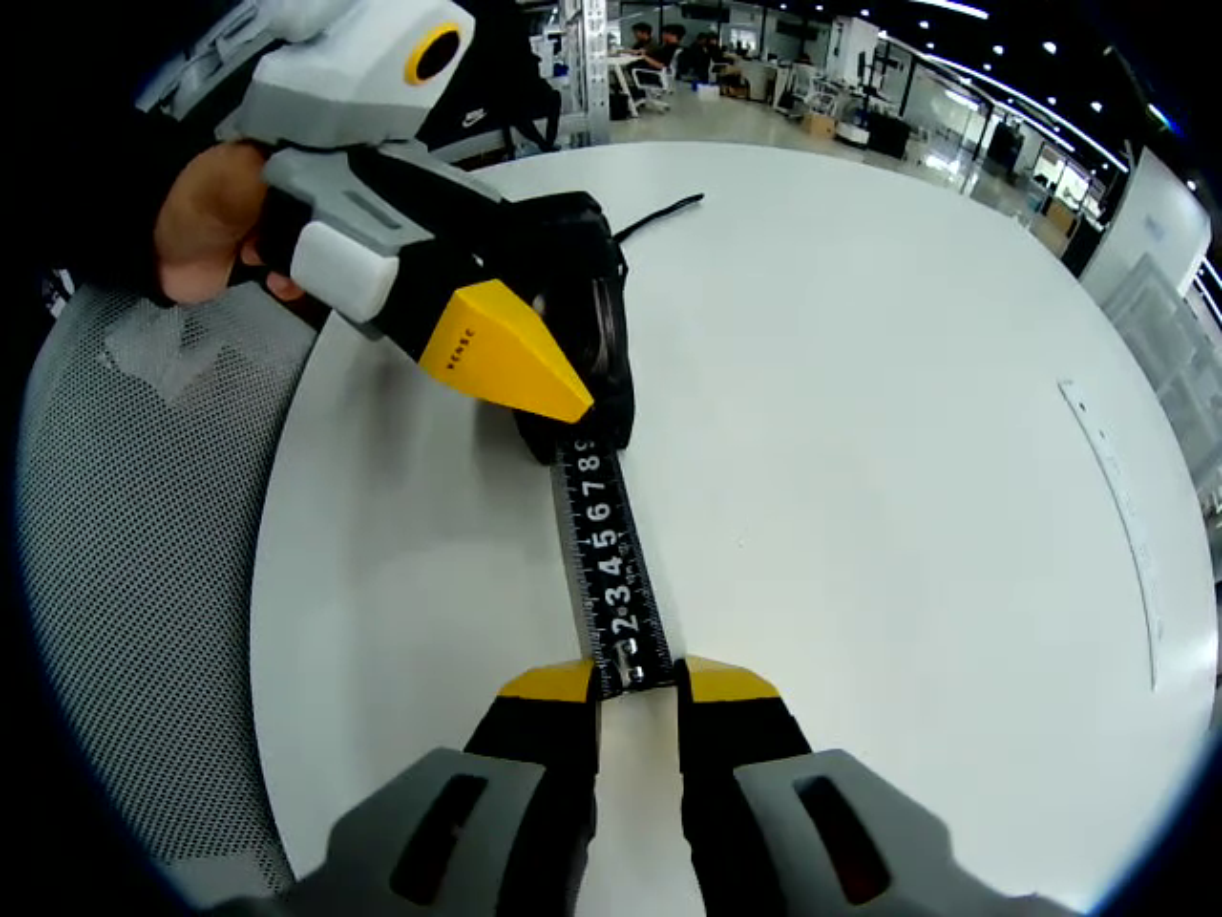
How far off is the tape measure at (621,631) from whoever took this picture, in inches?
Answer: 4.6 inches
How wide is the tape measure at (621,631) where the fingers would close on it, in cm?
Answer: 2.4 centimetres
